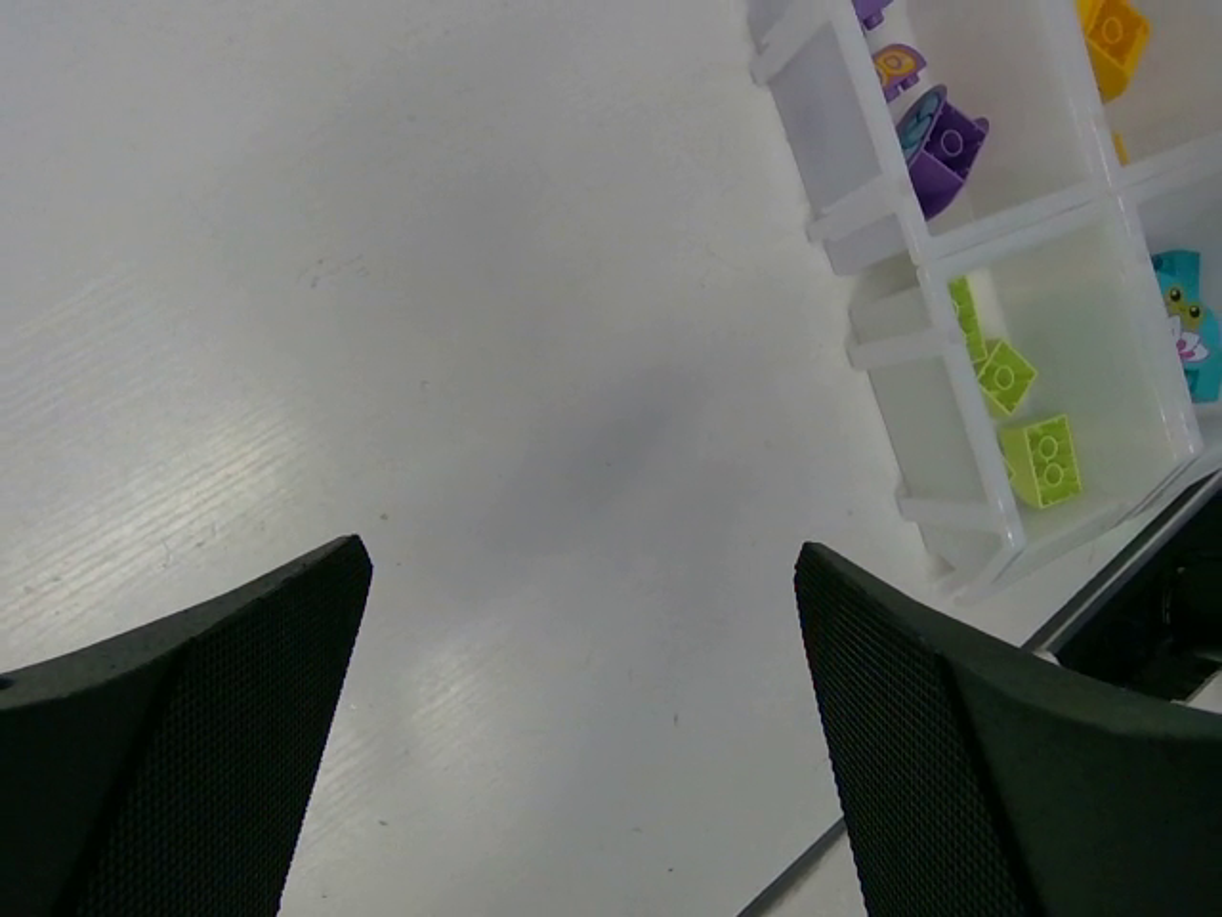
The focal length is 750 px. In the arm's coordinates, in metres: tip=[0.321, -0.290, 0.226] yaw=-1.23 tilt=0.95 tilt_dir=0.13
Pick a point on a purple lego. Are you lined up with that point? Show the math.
Purple lego: at (940, 138)
Spot straight below the gripper: (474, 517)
Gap right in the image ~ 0.226 m
Gap up in the image ~ 0.195 m
Image right, in the arm's axes = (cos(yaw), sin(yaw)) = (cos(-1.23), sin(-1.23)) = (0.334, -0.942)
Image up, in the arm's axes = (-sin(yaw), cos(yaw)) = (0.942, 0.334)
Move = gap right * image right + gap up * image up = 0.226 * (0.334, -0.942) + 0.195 * (0.942, 0.334) = (0.259, -0.148) m
New position = tip + move = (0.321, -0.290) + (0.259, -0.148) = (0.580, -0.438) m
Length of the move = sqrt(0.259**2 + (-0.148)**2) = 0.298 m
Lined up (within 0.02 m)? 0.298 >= 0.02, so no
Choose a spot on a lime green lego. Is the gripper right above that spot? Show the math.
Lime green lego: at (1041, 457)
Spot straight below the gripper: (474, 517)
Gap right in the image ~ 0.312 m
Gap up in the image ~ 0.035 m
Image right, in the arm's axes = (cos(yaw), sin(yaw)) = (cos(-1.23), sin(-1.23)) = (0.334, -0.942)
Image up, in the arm's axes = (-sin(yaw), cos(yaw)) = (0.942, 0.334)
Move = gap right * image right + gap up * image up = 0.312 * (0.334, -0.942) + 0.035 * (0.942, 0.334) = (0.137, -0.282) m
New position = tip + move = (0.321, -0.290) + (0.137, -0.282) = (0.458, -0.572) m
Length of the move = sqrt(0.137**2 + (-0.282)**2) = 0.314 m
Lined up (within 0.02 m)? 0.314 >= 0.02, so no
